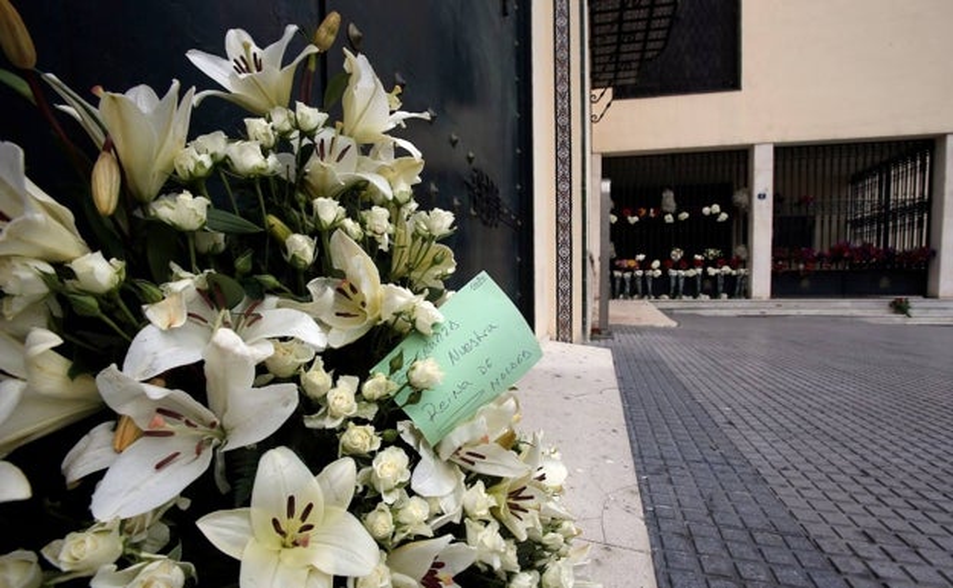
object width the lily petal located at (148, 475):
4cm
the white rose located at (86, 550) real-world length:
5cm
